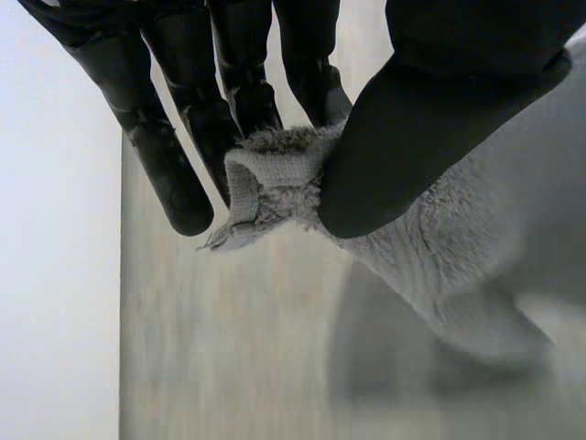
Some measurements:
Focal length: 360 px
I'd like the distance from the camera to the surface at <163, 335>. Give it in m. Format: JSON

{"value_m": 0.575}

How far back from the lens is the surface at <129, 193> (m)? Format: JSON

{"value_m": 0.622}

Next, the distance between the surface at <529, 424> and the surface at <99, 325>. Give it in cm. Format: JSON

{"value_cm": 64.1}

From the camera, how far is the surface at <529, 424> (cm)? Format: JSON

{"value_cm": 52.8}

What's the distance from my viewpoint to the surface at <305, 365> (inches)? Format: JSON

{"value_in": 22.0}

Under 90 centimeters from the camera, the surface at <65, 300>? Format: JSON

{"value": true}

